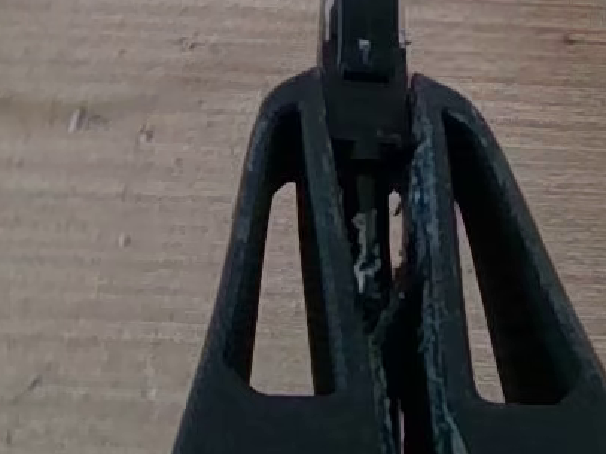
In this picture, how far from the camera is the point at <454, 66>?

It's about 0.160 m away.

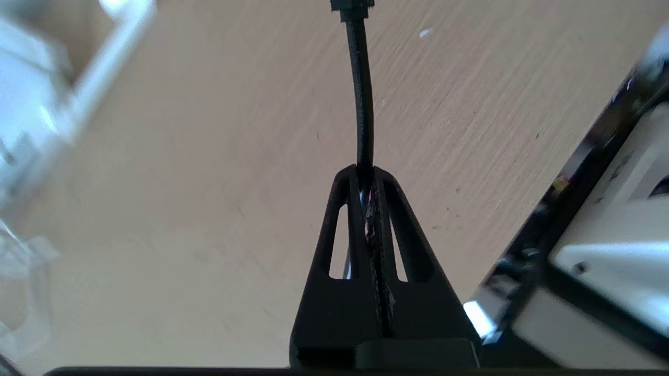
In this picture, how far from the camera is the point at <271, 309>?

It's about 0.322 m away.

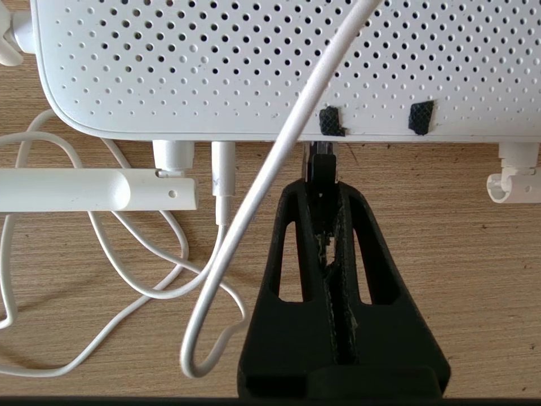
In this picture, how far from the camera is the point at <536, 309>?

It's about 0.172 m away.

